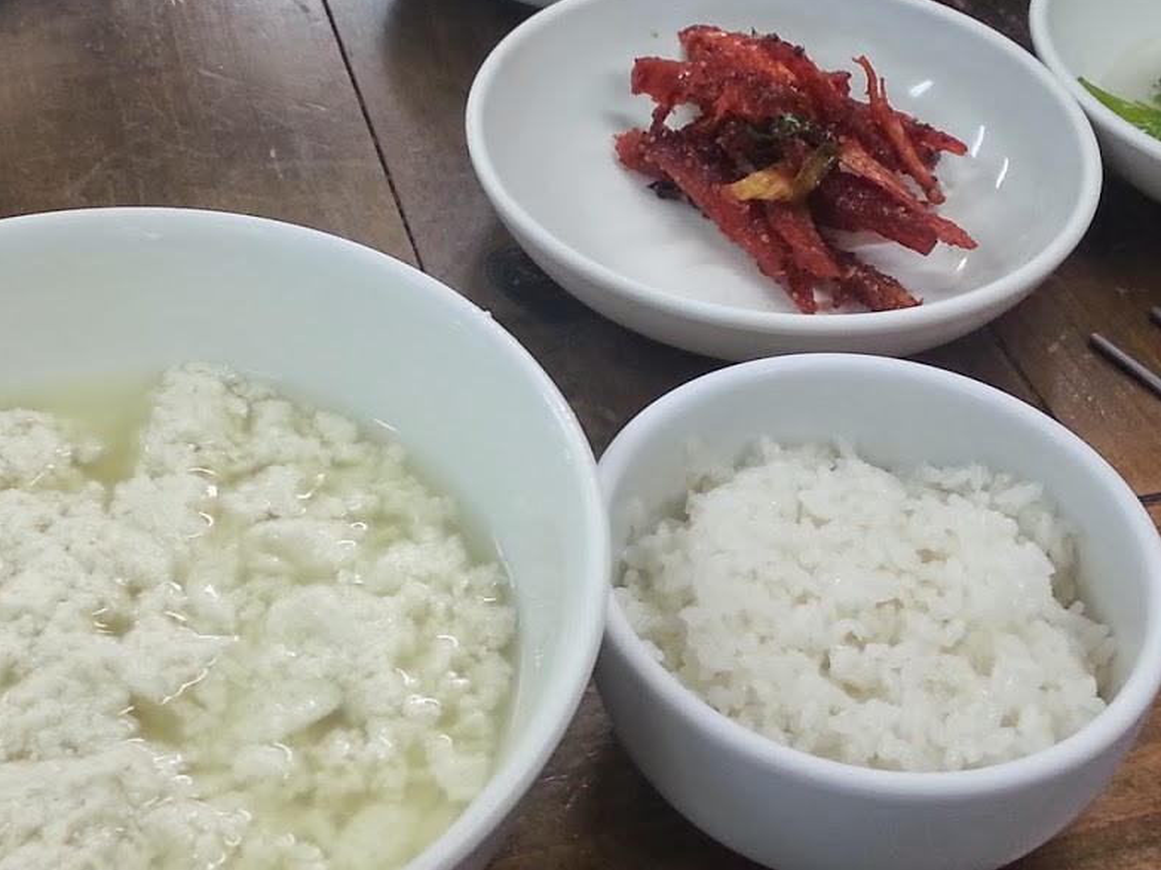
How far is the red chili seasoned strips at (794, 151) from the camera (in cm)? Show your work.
Endpoints: (630, 70), (918, 304)
True size: about 10.2 cm
Size in the image = sqrt((918 - 630)^2 + (304 - 70)^2) = 371 px
Focal length: about 1850 px
Depth = focal length * true size / size in the image = 1850 * 10.2 / 371 = 50.9 cm
